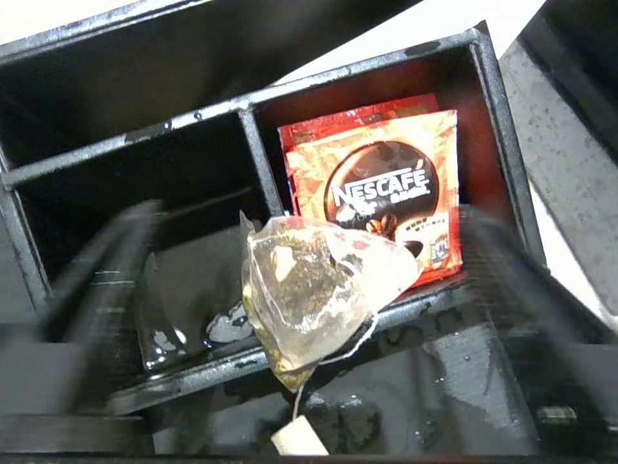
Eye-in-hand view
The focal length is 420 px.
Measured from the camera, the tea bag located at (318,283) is 119 mm away.
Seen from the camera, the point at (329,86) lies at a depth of 138 mm.
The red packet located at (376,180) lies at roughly 162 mm from the camera.
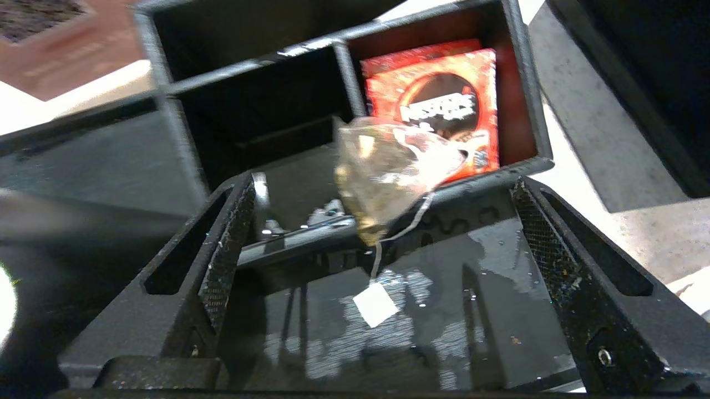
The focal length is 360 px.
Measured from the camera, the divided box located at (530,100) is 166 mm away.
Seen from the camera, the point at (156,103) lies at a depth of 231 mm.
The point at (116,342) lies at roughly 62 mm from the camera.
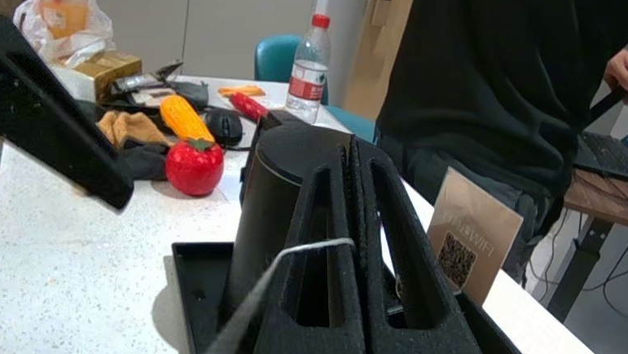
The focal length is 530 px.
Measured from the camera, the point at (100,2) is 1917 mm away.
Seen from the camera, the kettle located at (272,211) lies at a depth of 409 mm.
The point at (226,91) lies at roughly 1091 mm from the camera.
